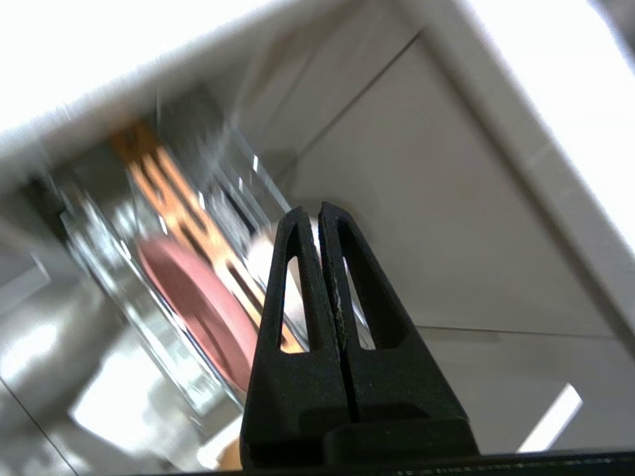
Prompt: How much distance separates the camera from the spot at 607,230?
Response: approximately 32.4 cm

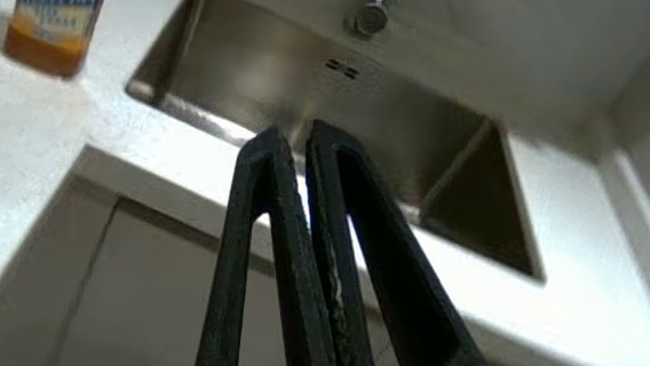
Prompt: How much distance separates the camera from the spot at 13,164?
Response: approximately 51.7 cm

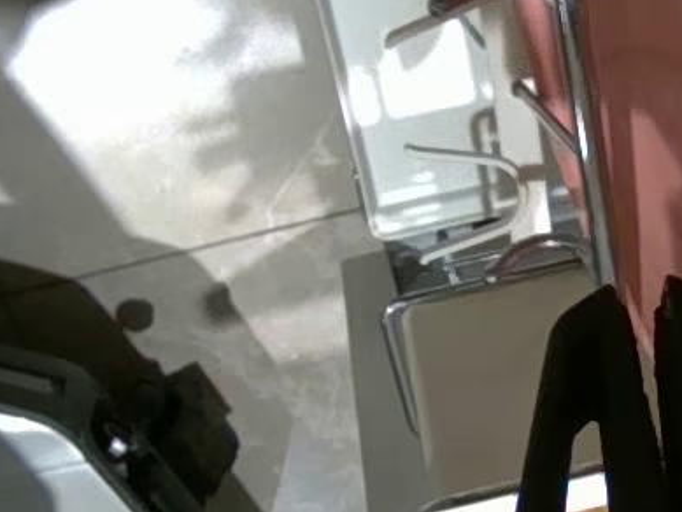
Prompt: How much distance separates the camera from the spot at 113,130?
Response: approximately 83.7 cm

